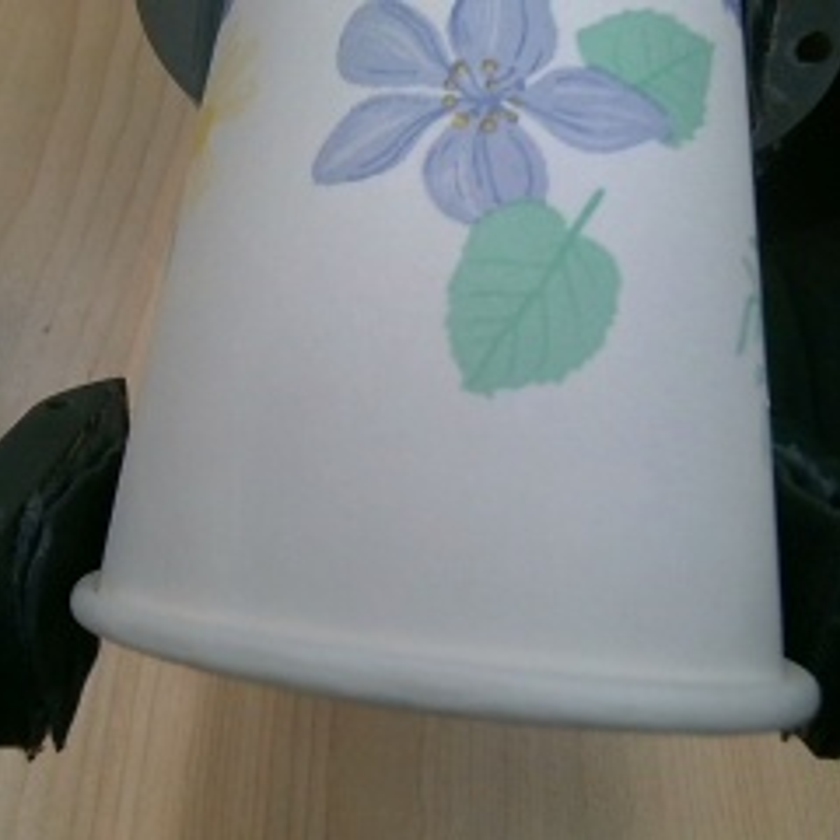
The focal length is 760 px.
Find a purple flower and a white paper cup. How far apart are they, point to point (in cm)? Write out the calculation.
Purple flower: at (460, 82), depth ≈ 5.5 cm
White paper cup: at (446, 505), depth ≈ 5.3 cm
Difference in the image plane ≈ 3.1 cm
Depth difference = 5.5 − 5.3 = 0.2 cm
Straight-line distance = √(difference in the image plane² + depth difference²) = √(3.1² + 0.2²) = 3.1 cm
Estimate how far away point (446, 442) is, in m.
0.053
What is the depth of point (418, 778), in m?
0.172
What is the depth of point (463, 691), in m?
0.051
